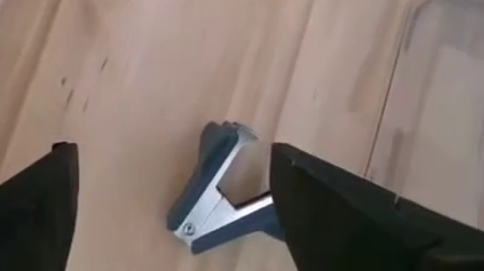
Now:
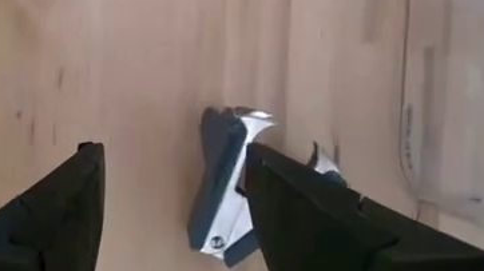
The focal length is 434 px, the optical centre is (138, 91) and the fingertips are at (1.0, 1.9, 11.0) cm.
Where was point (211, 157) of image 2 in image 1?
[201, 160]
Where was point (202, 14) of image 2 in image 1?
[226, 50]
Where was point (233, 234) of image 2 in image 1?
[205, 226]
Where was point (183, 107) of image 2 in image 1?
[193, 118]
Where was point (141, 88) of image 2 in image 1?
[163, 92]
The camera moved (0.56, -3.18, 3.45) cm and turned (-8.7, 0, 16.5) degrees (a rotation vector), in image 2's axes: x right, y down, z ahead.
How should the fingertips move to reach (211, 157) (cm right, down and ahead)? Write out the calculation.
Same point in image 1: (201, 160)
Lens distortion: small
With the camera's turn undone = (201, 160) rotated by (8.7, 0, -16.5) degrees = (208, 74)
Disparity in y = 74 - 157 = -83 px
Pixels from centre = 74 - 91 = -17 px
Depth = (focal length * move down - pixels from centre * move ahead) / disparity = (434 * (-3.18) - (-17) * 3.45) / (-83) = (-1380.12 - (-58.65)) / (-83) = -1321.47 / (-83) = 15.9 cm
Right of the camera = (x - centre x) * depth / focal length = (211 - 138) * 15.9 / 434 = 2.7 cm
Down from the camera = (y - centre y) * depth / focal length = (157 - 91) * 15.9 / 434 = 2.4 cm
Offset = (right, down, depth) - fingertips = (2.7, 2.4, 15.9) - (1.0, 1.9, 11.0) = (1.7, 0.5, 4.9) cm
Is that point where the fingertips would close? no
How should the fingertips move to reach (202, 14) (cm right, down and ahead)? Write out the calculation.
Same point in image 1: (226, 50)
Lens distortion: small
With the camera's turn undone = (226, 50) rotated by (8.7, 0, -16.5) degrees = (203, -41)
Disparity in y = -41 - 14 = -55 px
Pixels from centre = -41 - 91 = -132 px
Depth = (focal length * move down - pixels from centre * move ahead) / disparity = (434 * (-3.18) - (-132) * 3.45) / (-55) = (-1380.12 - (-455.4)) / (-55) = -924.72 / (-55) = 16.8 cm
Right of the camera = (x - centre x) * depth / focal length = (202 - 138) * 16.8 / 434 = 2.5 cm
Down from the camera = (y - centre y) * depth / focal length = (14 - 91) * 16.8 / 434 = -3.0 cm
Offset = (right, down, depth) - fingertips = (2.5, -3.0, 16.8) - (1.0, 1.9, 11.0) = (1.5, -4.9, 5.8) cm
Is that point where the fingertips would close? no
